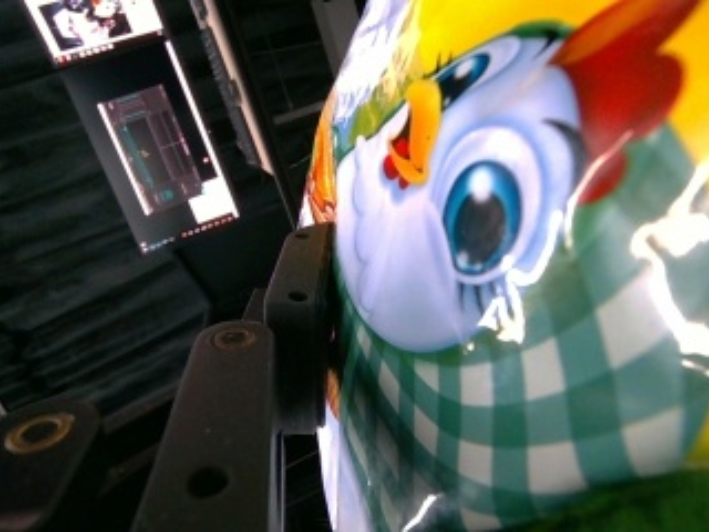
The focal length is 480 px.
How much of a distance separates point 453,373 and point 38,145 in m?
2.478

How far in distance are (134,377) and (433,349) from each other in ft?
8.684

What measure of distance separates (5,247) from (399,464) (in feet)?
8.381

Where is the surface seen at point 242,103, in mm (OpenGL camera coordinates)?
(-319, 466, -1384)

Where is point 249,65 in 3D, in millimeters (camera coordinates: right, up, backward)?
(-251, 481, -1159)

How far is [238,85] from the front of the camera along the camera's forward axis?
1.354 meters

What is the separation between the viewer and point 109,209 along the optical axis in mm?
2214

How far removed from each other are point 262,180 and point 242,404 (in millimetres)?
1830

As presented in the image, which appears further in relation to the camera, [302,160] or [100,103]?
[302,160]

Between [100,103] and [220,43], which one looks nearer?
[220,43]

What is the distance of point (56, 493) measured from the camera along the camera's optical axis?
0.057 metres

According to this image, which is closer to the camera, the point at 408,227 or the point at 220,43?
the point at 408,227

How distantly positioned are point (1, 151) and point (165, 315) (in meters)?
0.973

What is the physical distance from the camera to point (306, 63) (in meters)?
2.027

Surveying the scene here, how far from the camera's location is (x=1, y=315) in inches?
85.76

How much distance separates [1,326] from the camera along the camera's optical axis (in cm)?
218.9

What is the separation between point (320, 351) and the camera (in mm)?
97

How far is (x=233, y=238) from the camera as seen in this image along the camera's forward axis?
186.9 centimetres

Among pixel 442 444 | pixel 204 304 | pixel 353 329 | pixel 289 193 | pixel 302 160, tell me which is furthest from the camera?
pixel 204 304

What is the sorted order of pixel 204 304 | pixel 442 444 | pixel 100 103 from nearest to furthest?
pixel 442 444 < pixel 100 103 < pixel 204 304

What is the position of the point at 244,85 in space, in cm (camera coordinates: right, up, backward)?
(-27.1, 44.8, -119.9)

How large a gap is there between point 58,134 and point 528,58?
2456mm

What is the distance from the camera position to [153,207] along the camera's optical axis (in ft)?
5.718
